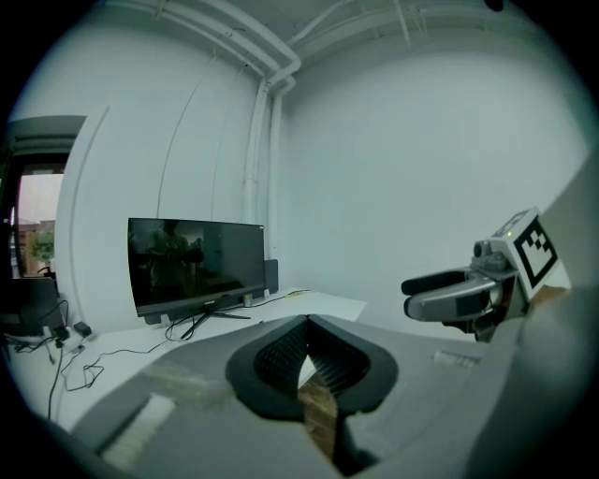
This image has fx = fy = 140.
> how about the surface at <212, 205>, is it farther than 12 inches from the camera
Yes
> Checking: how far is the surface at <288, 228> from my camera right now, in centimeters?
About 118.9 centimeters.
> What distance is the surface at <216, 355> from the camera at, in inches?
Roughly 1.9 inches from the viewpoint.
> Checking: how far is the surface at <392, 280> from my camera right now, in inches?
Somewhere near 28.9 inches.
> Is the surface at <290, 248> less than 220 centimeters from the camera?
Yes
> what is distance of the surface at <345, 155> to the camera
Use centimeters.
Roughly 88.8 centimeters from the viewpoint.
